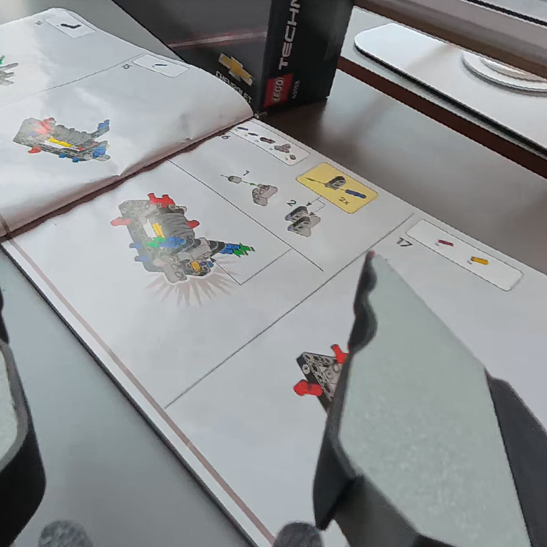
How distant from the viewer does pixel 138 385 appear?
0.587ft

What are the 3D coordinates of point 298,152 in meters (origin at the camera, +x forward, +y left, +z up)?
(0.304, -0.012, 0.077)

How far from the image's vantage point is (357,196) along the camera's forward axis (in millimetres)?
283

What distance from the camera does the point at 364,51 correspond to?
1.378 feet

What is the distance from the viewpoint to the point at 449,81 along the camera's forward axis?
15.59 inches

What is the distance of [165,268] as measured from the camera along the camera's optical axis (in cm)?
22.3

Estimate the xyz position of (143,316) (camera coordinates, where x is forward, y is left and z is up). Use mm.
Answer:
(202, 61, -20)

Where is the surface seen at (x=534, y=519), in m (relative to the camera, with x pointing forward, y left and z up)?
(0.070, -0.034, -0.034)

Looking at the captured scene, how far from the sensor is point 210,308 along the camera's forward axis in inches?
8.32

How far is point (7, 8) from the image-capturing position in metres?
0.408

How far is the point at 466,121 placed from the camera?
36.4 centimetres

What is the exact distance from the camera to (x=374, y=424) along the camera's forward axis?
0.080 m
